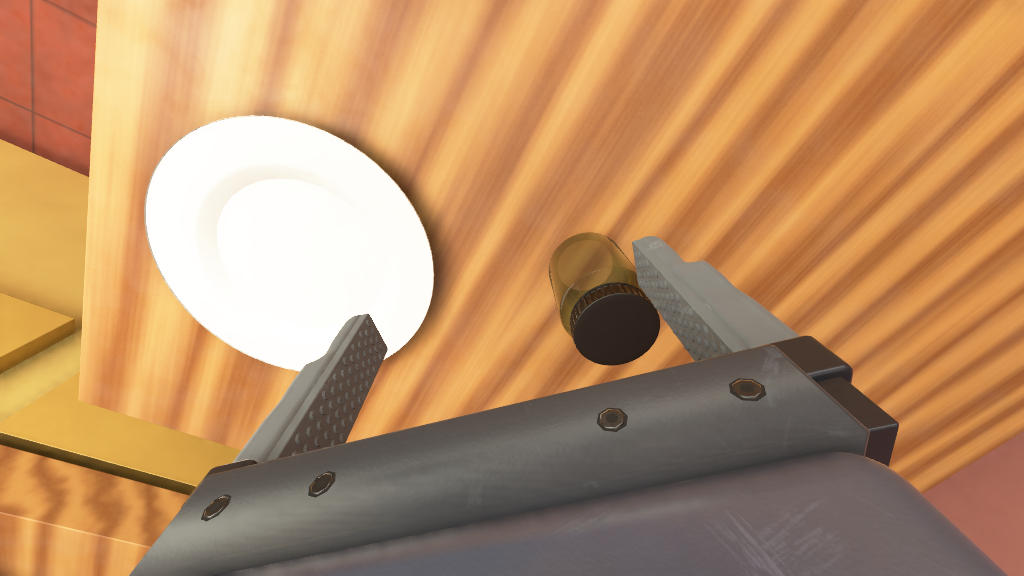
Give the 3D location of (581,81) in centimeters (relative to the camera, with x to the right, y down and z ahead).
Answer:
(5.7, -17.0, 30.7)

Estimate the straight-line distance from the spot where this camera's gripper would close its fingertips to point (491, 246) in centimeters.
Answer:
22.0

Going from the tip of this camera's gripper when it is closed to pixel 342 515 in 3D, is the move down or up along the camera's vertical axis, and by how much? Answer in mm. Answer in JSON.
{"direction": "down", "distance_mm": 31}

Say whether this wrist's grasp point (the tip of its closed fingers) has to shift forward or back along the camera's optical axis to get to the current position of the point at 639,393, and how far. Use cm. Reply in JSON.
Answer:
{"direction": "back", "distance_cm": 9.4}

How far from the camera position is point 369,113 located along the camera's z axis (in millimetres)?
314

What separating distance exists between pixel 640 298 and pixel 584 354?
60 mm

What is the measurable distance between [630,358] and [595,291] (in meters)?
0.062

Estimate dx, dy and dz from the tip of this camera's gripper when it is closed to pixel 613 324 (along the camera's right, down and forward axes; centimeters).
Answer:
(7.8, 2.2, 11.7)

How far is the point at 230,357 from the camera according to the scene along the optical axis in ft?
1.393

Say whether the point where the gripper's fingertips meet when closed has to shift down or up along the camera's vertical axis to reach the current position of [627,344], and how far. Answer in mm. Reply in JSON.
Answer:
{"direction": "down", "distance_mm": 38}

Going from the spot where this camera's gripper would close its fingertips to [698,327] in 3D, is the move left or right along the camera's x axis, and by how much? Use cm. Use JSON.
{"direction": "right", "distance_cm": 5.3}

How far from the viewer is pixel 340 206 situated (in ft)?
1.129

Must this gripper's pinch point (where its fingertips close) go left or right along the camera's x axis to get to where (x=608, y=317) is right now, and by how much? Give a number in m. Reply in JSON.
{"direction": "right", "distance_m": 0.074}

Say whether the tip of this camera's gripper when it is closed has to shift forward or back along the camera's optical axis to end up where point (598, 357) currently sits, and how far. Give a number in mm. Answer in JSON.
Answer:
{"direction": "forward", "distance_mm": 130}

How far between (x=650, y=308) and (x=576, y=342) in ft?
0.192

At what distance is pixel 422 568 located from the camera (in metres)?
0.046

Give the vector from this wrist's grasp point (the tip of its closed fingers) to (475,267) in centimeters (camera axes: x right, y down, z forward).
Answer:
(-3.3, -2.5, 22.5)

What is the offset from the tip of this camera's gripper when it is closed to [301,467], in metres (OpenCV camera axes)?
(-0.035, 0.029, -0.087)

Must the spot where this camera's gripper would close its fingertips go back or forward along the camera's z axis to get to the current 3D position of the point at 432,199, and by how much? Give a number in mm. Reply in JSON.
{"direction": "forward", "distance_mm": 192}

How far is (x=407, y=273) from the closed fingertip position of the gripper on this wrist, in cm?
23.1
